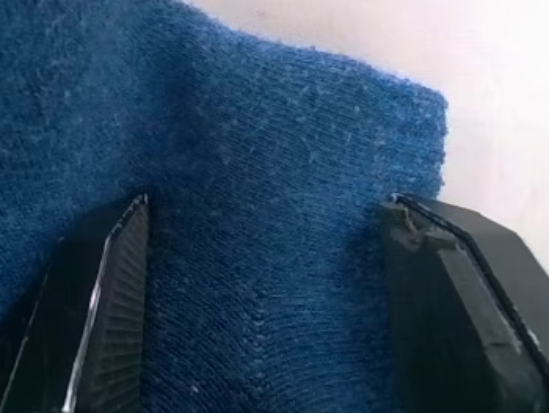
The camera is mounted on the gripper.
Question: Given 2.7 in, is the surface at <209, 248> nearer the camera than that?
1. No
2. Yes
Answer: 1.

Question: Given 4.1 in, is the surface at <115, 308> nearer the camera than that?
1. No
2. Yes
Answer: 2.

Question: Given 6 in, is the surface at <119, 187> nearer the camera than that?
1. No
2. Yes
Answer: 2.

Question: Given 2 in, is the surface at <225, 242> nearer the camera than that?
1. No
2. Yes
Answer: 1.

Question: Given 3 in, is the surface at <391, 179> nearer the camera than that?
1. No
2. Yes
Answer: 1.

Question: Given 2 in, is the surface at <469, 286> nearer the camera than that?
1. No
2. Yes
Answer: 1.

